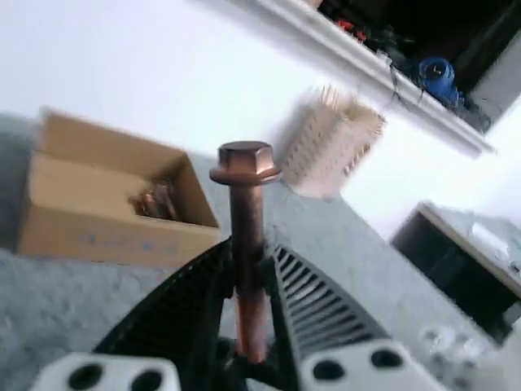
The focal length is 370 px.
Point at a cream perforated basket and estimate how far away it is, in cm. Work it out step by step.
Position in the image: (330, 151)
Edge pixels: (300, 194), (358, 101)
Apparent size = sqrt((358 - 300)**2 + (194 - 101)**2) = 110 px
Actual size ~ 17.8 cm
Depth = focal length * actual size / apparent size = 370 * 17.8 / 110 = 59.9 cm
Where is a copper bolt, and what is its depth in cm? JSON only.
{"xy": [247, 228], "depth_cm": 11.8}
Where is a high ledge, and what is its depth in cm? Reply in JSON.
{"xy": [366, 61], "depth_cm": 54.5}
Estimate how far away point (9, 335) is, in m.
0.208
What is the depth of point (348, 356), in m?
0.077
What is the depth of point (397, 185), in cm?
84.0
